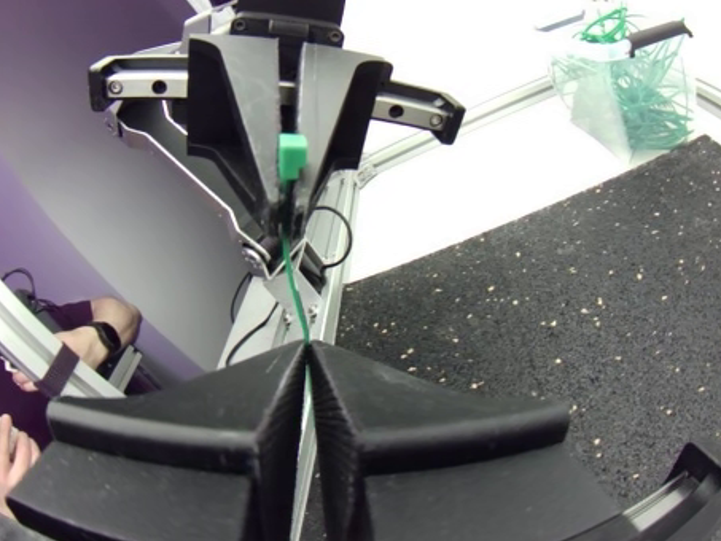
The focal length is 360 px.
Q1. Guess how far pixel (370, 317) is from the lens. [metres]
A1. 0.431

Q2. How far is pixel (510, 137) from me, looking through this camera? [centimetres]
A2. 58.0

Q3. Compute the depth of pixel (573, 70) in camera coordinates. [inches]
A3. 14.7

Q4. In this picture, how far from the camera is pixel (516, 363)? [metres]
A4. 0.288

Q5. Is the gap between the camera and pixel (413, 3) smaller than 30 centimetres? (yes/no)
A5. no

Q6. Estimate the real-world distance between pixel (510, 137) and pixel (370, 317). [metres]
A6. 0.417

